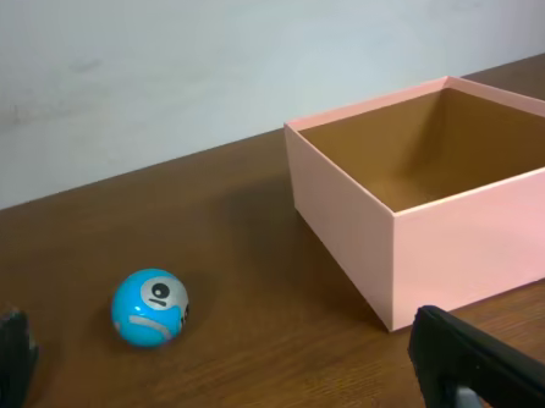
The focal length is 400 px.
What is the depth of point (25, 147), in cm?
56.8
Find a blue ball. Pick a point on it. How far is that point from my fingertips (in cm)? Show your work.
Where the fingertips would meet: at (222, 329), depth ≈ 9.5 cm
Blue ball: at (149, 308), depth ≈ 28.5 cm
Forward = object depth - fingertip depth = 28.5 - 9.5 = 19.0 cm
Right of the fingertips ≈ -5.4 cm
Down from the fingertips ≈ 5.2 cm
Total distance = √(forward² + right² + down²) = √(19.0² + (-5.4)² + 5.2²) = 20.4 cm
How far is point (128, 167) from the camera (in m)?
0.617
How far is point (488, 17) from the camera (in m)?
0.644
